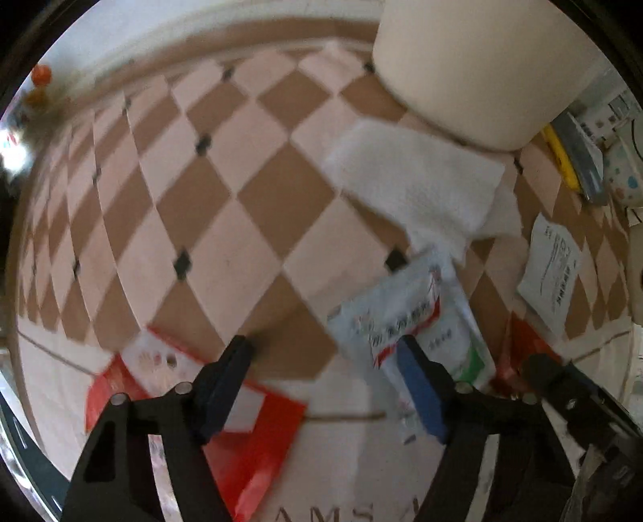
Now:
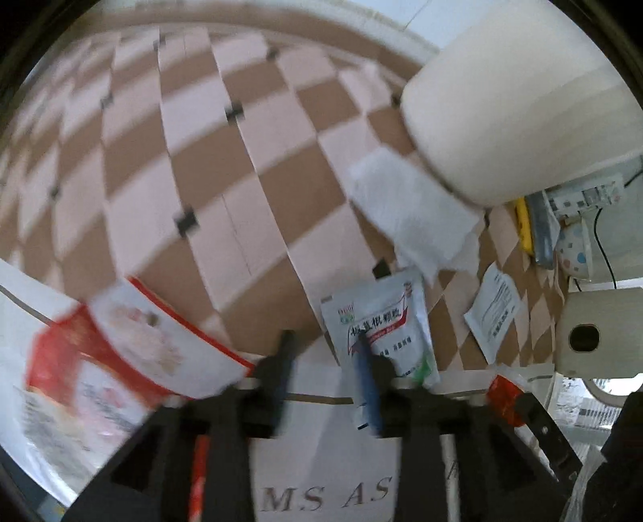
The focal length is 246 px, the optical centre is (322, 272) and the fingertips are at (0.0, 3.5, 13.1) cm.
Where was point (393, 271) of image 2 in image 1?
[409, 258]
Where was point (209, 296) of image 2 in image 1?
[215, 330]
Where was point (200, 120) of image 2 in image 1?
[175, 162]
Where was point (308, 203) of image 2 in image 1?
[294, 209]
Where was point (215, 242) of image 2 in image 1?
[211, 276]
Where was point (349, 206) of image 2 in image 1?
[341, 198]
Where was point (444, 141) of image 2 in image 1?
[434, 90]
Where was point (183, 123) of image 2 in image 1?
[161, 172]
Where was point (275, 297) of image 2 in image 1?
[280, 319]
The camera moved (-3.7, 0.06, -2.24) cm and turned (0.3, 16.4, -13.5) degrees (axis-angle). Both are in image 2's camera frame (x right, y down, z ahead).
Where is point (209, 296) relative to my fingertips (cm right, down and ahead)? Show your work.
In image 1: (215, 330)
Lens distortion: small
Corrected for the turn = (215, 330) rotated by (-0.3, -16.4, 13.5) degrees = (102, 302)
Disparity in x = 102 - 209 = -107 px
Pixels from centre = 102 - 322 = -220 px
Depth = (focal length * move right - pixels from centre * move ahead) / disparity = (246 * (-3.7) - (-220) * (-2.24)) / (-107) = (-910.2 - 492.8) / (-107) = -1403 / (-107) = 13.1 cm
Right of the camera: about -6.5 cm
Down from the camera: about 1.4 cm
From the fingertips = (right, down, depth) - fingertips = (-6.5, 1.4, 13.1) - (0.0, 3.5, 13.1) = (-6.5, -2.1, 0.0) cm
If I closed now, would that point be between the fingertips? no
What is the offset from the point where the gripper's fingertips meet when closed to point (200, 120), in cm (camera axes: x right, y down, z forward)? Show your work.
In image 1: (175, 162)
Lens distortion: noticeable, but triangulation still works here
Corrected for the turn = (175, 162) rotated by (-0.3, -16.4, 13.5) degrees = (99, 89)
Disparity in x = 99 - 200 = -101 px
Pixels from centre = 99 - 322 = -223 px
Depth = (focal length * move right - pixels from centre * move ahead) / disparity = (246 * (-3.7) - (-223) * (-2.24)) / (-101) = (-910.2 - 499.52) / (-101) = -1409.72 / (-101) = 14.0 cm
Right of the camera: about -9.0 cm
Down from the camera: about -11.3 cm
From the fingertips = (right, down, depth) - fingertips = (-9.0, -11.3, 14.0) - (0.0, 3.5, 13.1) = (-9.0, -14.8, 0.9) cm
If I closed now, would that point be between the fingertips? no
